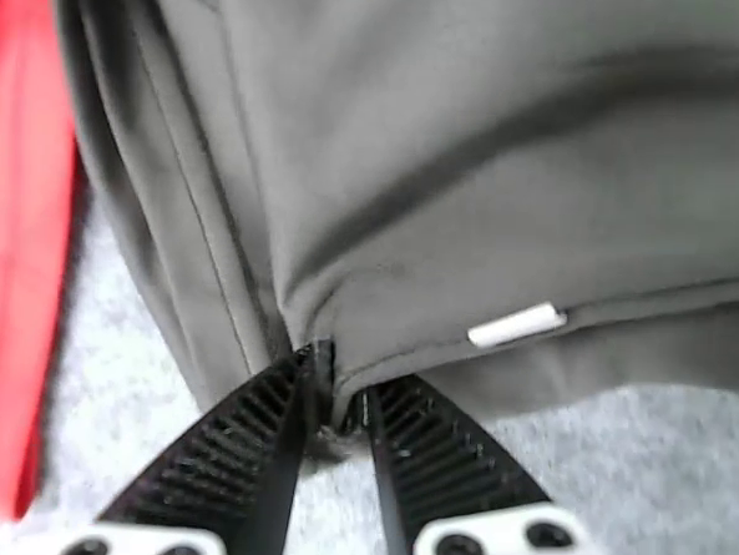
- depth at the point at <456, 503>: 9.1 centimetres.
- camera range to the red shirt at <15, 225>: 13.0 centimetres.
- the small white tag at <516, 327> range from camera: 13.5 centimetres.
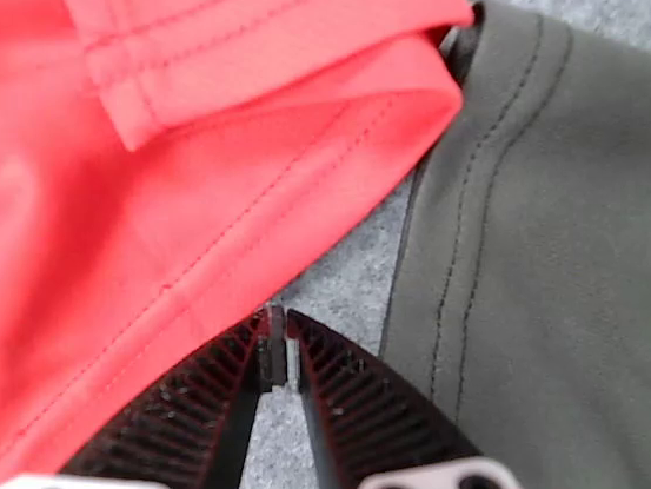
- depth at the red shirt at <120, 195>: 11.4 centimetres.
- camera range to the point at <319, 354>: 10.9 centimetres.
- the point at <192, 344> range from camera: 12.5 centimetres.
